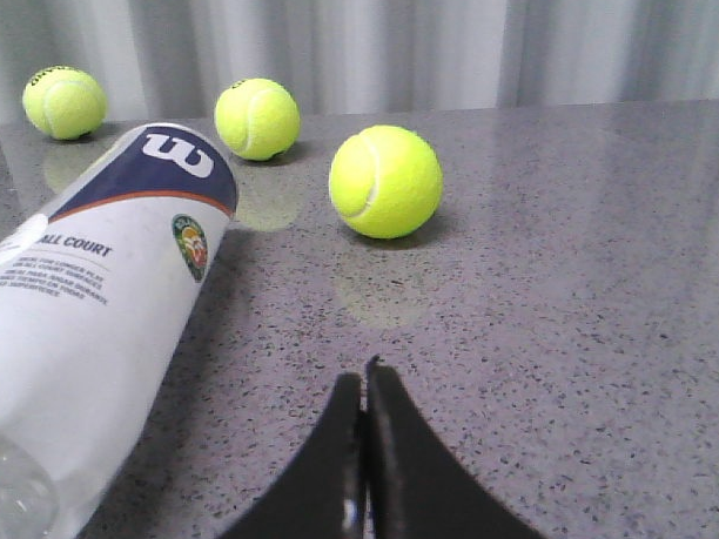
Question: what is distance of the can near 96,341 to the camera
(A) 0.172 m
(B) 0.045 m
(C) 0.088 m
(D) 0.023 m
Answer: A

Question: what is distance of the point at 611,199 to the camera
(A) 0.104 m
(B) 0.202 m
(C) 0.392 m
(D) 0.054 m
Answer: C

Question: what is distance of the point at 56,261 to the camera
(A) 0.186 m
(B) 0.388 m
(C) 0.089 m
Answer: A

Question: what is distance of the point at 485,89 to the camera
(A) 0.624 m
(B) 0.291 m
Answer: A

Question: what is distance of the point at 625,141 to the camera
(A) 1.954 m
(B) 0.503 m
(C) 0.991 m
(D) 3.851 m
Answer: B

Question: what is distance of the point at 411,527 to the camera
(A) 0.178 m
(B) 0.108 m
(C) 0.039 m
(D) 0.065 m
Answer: D

